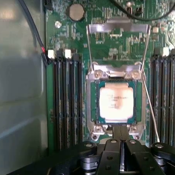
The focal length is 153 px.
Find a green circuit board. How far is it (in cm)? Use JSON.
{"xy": [67, 32], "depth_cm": 19.7}
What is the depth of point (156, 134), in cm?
19.9
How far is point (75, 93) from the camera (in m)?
0.20
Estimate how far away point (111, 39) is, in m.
0.20
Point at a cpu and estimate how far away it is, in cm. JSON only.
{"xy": [116, 103], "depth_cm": 19.3}
